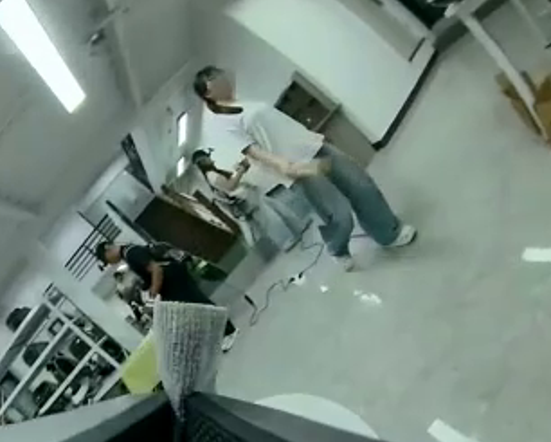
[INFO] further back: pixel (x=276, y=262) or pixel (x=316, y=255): pixel (x=276, y=262)
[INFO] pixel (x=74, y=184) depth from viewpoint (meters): 3.0
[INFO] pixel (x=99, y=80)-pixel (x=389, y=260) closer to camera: pixel (x=389, y=260)
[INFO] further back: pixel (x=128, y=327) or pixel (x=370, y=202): pixel (x=128, y=327)
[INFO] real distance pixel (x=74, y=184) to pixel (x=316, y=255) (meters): 3.1
